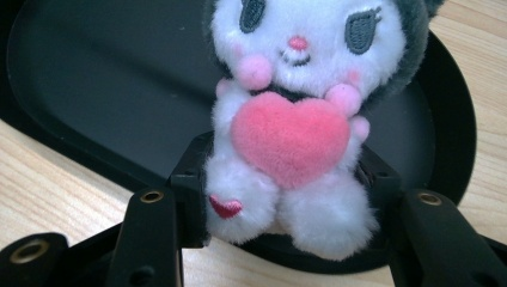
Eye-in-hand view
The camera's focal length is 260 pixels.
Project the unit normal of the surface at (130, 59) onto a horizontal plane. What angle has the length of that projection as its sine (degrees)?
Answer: 1
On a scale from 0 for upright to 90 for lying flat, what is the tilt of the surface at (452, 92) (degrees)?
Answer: 5
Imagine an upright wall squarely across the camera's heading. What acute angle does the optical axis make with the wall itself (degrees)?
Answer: 12
